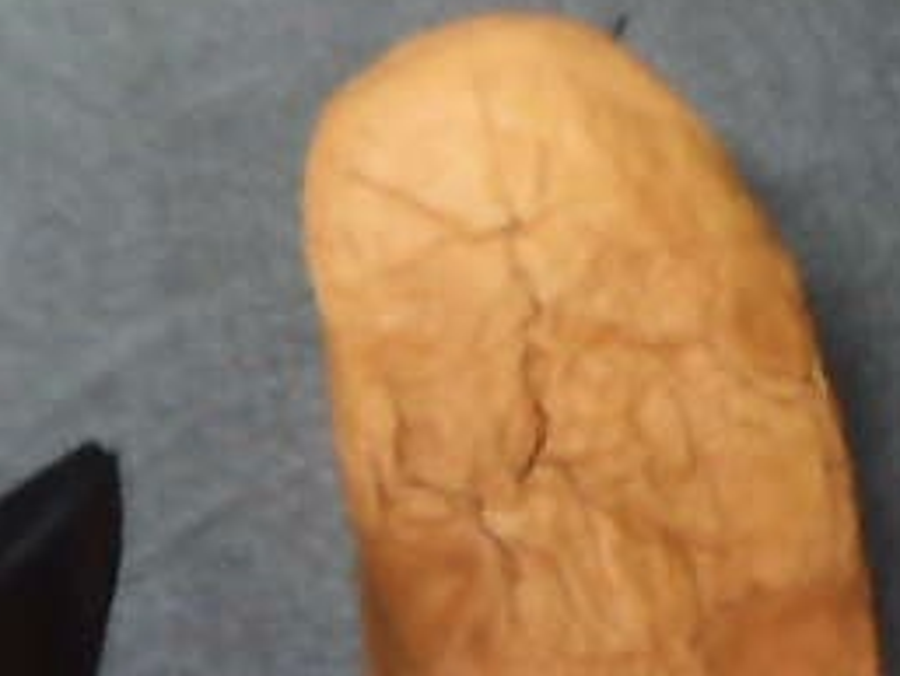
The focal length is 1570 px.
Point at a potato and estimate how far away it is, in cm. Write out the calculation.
Position in the image: (579, 467)
Endpoints: (347, 510), (842, 435)
Apparent size = √((842 − 347)² + (510 − 435)²) = 501 px
True size ≈ 4.7 cm
Distance from the camera = focal length × true size ÷ apparent size = 1570 × 4.7 ÷ 501 = 14.7 cm
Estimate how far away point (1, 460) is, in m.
0.185
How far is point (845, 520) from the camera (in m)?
0.147
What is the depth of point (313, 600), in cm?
18.1
